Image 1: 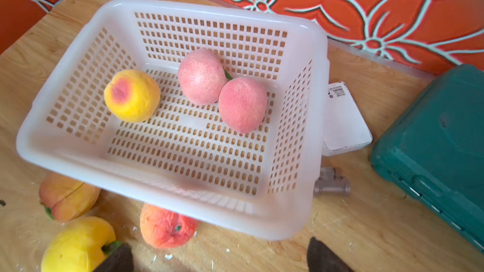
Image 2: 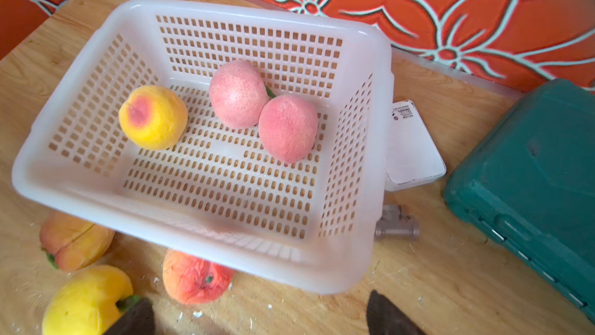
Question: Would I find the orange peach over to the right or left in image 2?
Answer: Left.

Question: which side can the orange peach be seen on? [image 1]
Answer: Left.

